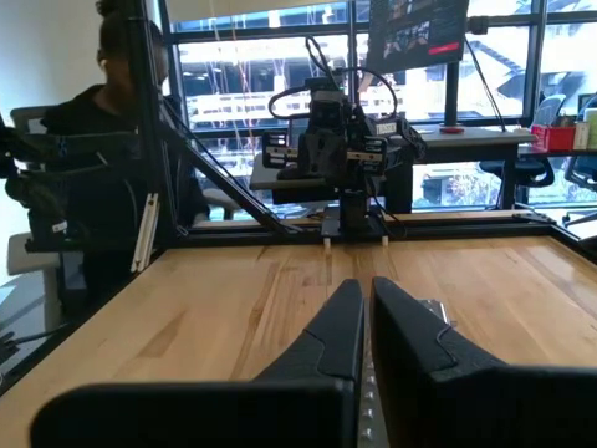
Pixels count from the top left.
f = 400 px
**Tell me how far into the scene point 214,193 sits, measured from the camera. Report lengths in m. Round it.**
0.87 m

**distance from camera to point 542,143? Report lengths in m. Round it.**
2.17 m

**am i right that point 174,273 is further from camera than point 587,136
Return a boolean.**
false

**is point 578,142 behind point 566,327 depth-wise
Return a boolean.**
true

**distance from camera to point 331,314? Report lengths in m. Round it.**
0.08 m

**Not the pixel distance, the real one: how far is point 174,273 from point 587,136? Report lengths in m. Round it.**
2.33 m

